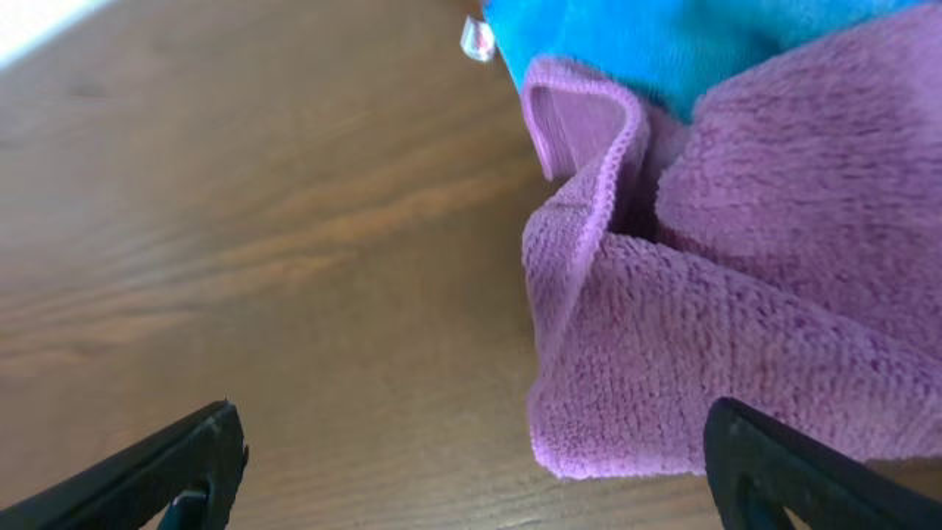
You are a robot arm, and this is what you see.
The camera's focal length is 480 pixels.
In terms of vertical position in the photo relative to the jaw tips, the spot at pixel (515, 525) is further down.
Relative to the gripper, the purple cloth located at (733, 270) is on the right.
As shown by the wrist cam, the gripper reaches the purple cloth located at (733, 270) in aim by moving up.
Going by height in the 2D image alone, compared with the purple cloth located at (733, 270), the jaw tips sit lower.
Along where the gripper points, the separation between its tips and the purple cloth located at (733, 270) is 4 centimeters.
